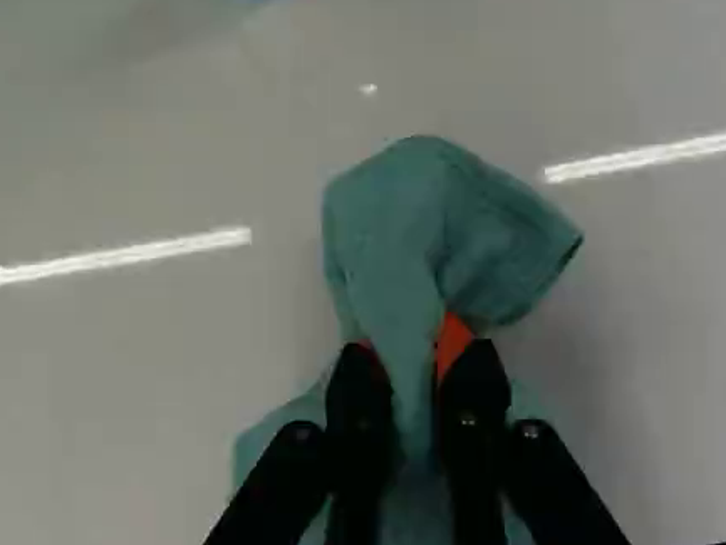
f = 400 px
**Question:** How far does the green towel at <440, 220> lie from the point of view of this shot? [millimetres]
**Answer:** about 145 millimetres

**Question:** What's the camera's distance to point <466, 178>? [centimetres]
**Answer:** about 15.1 centimetres

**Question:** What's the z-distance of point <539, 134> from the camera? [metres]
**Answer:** about 0.272 metres

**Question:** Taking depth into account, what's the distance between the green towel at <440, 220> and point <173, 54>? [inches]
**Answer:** about 13.3 inches

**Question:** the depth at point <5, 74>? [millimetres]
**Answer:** about 403 millimetres

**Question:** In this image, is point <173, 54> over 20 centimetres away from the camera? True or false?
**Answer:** true

